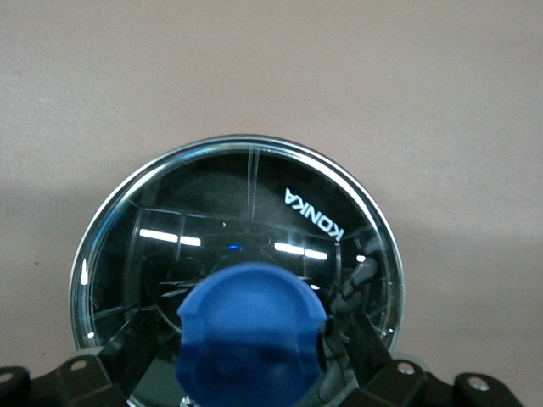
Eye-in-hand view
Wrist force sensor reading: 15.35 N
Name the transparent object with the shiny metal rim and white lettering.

a glass lid

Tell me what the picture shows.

A glass lid with a metal rim and a blue knob lies on a plain beige-brown surface, with black gripper fingers reaching in at the bottom.

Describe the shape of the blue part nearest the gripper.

It is rounded, with shallow indentations along its edge.

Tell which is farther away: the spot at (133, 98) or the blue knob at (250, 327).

The spot at (133, 98)

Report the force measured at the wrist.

15.35 N

